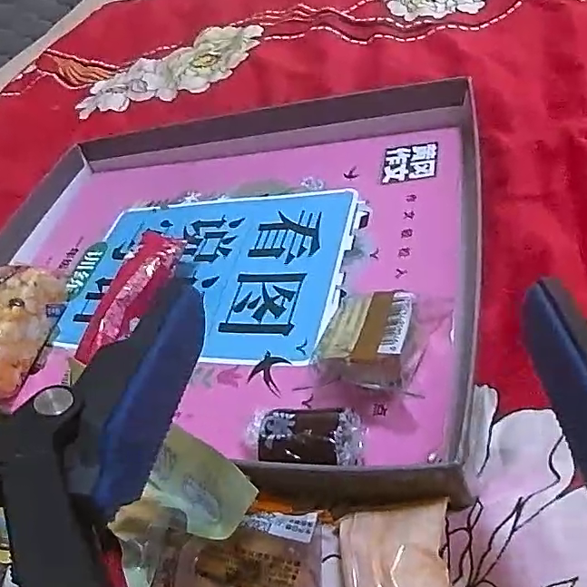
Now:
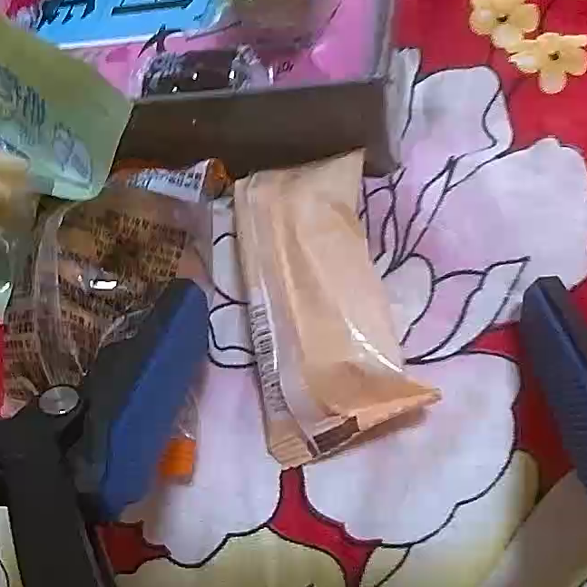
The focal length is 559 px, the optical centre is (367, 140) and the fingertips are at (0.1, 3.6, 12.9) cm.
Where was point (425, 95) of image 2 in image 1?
[501, 436]
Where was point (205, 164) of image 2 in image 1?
[315, 514]
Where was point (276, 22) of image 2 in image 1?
[371, 382]
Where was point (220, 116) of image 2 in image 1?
[326, 480]
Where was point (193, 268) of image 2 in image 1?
[305, 582]
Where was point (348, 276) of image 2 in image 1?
out of view
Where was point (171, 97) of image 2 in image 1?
[285, 465]
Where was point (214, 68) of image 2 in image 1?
[320, 436]
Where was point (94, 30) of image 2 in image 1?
[204, 345]
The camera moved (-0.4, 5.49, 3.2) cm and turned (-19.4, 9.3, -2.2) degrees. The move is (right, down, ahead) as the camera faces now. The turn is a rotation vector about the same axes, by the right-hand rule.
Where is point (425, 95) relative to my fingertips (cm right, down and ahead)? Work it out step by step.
Match in image 1: (501, 436)
Lens distortion: too large to triangulate
Depth by eye ≈ 16.9 cm
Right of the camera = (x - centre x) × depth / focal length = (425 - 367) × 16.9 / 559 = 1.8 cm
Down from the camera = (y - centre y) × depth / focal length = (95 - 140) × 16.9 / 559 = -1.4 cm
Offset = (right, down, depth) - fingertips = (1.8, -1.4, 16.9) - (0.1, 3.6, 12.9) = (1.7, -5.0, 4.0) cm
Is that point where the fingertips would close? no
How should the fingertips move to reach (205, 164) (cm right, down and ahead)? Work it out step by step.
Match in image 1: (315, 514)
Lens distortion: too large to triangulate
Depth by eye ≈ 13.8 cm
Right of the camera = (x - centre x) × depth / focal length = (205 - 367) × 13.8 / 559 = -4.0 cm
Down from the camera = (y - centre y) × depth / focal length = (164 - 140) × 13.8 / 559 = 0.6 cm
Offset = (right, down, depth) - fingertips = (-4.0, 0.6, 13.8) - (0.1, 3.6, 12.9) = (-4.1, -3.0, 0.9) cm
Is that point where the fingertips would close? no
